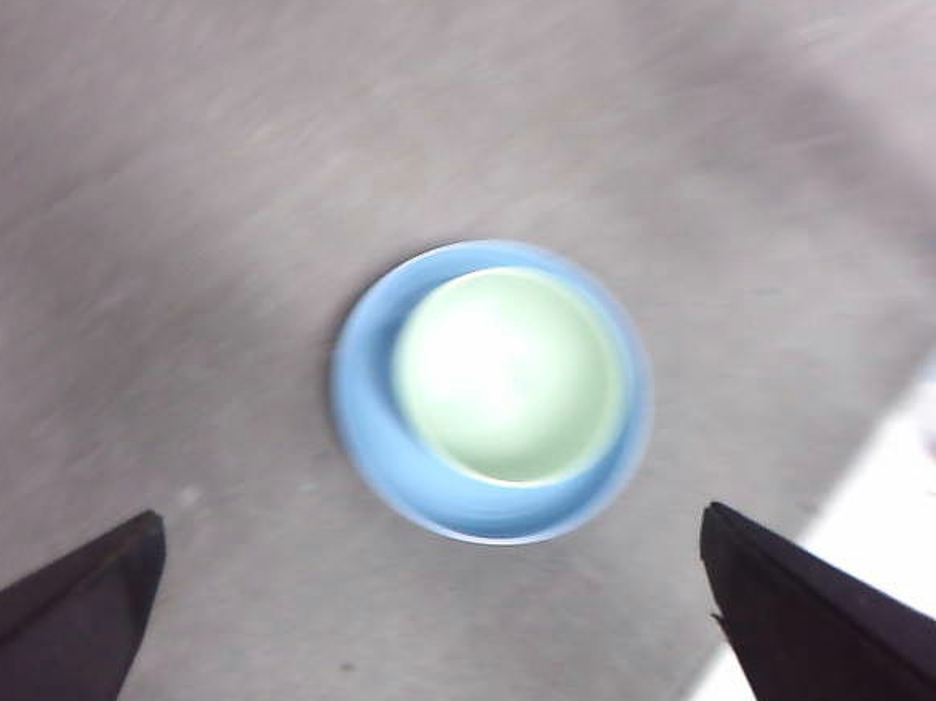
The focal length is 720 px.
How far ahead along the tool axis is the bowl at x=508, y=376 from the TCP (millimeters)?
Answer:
roughly 348 mm
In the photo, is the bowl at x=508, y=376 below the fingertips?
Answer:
no
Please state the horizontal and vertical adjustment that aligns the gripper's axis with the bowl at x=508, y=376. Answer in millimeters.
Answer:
47 mm right and 115 mm down
